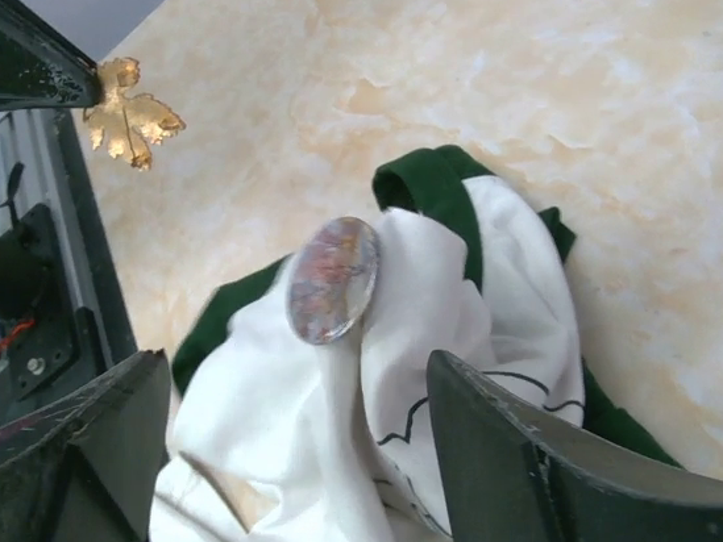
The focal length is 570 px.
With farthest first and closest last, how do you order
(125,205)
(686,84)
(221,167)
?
(125,205) > (221,167) > (686,84)

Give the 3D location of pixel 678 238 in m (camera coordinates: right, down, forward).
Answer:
(0.150, -0.015, 0.285)

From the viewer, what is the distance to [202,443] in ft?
0.87

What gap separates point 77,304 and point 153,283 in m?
0.08

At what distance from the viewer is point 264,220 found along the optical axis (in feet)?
1.33

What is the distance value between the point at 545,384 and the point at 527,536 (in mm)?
152

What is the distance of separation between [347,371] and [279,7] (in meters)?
0.42

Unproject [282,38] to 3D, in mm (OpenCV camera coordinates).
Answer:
(-68, -198, 484)

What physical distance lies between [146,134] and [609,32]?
10.94 inches

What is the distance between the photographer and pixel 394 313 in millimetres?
187

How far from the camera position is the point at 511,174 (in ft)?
1.11

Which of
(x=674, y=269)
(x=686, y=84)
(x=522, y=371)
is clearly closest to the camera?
(x=522, y=371)

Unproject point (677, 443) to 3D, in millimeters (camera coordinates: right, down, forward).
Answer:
(133, 73, 250)

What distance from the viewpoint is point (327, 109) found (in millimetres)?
425

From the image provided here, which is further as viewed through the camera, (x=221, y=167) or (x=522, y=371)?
(x=221, y=167)

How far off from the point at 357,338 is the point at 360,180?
0.21m

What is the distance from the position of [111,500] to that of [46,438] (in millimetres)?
28

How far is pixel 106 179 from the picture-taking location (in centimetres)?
51.8

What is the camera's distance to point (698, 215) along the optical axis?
0.938 ft

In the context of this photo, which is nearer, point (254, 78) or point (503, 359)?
point (503, 359)

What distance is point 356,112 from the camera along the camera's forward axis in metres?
0.41

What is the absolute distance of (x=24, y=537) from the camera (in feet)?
0.23

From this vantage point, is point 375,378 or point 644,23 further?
point 644,23
